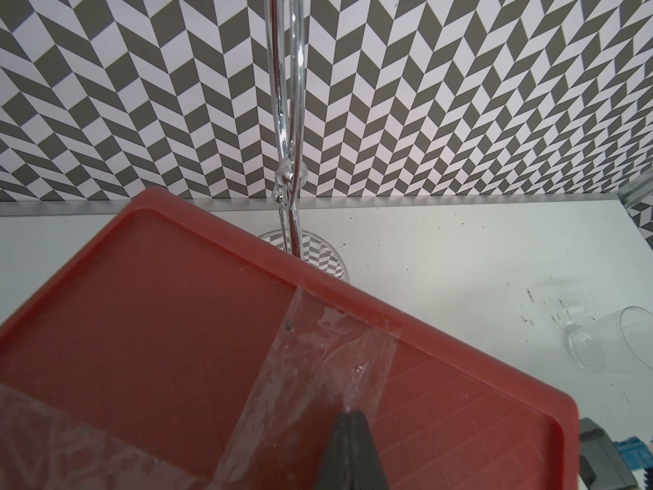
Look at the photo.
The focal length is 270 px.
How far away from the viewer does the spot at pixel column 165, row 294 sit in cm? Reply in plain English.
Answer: Depth: 10.6 centimeters.
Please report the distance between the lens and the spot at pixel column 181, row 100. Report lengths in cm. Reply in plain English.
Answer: Somewhere near 29.8 centimeters.
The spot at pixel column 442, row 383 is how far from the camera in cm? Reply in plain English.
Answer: Its depth is about 11.0 centimeters.
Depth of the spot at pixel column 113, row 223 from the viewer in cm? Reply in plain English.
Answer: Roughly 11.7 centimeters.
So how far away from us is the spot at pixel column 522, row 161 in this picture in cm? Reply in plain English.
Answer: I'd say 48.1 centimeters.
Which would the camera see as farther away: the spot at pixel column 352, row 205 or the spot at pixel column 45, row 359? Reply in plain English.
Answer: It's the spot at pixel column 352, row 205.
